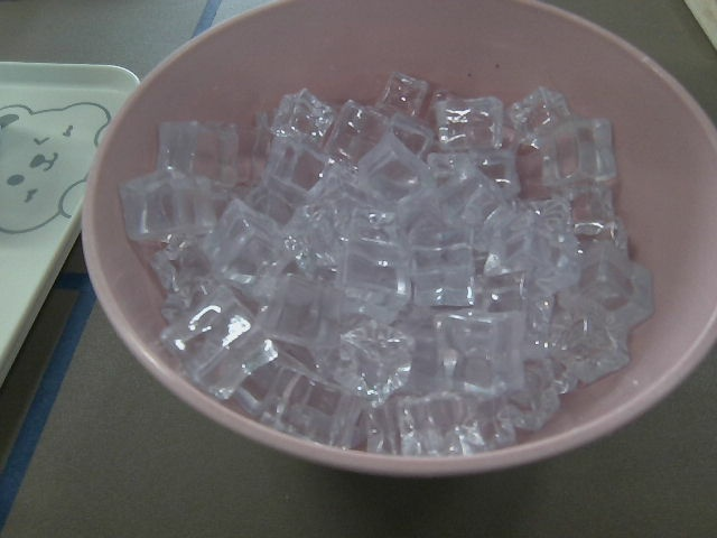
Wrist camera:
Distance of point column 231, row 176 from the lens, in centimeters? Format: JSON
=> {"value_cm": 20.4}
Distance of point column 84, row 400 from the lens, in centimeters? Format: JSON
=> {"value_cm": 22.3}
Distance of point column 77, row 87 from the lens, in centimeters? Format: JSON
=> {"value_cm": 33.9}
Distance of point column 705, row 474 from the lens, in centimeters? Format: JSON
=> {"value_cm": 20.0}
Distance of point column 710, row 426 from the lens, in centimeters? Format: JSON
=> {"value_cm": 21.0}
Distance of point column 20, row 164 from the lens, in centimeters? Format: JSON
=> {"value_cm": 30.2}
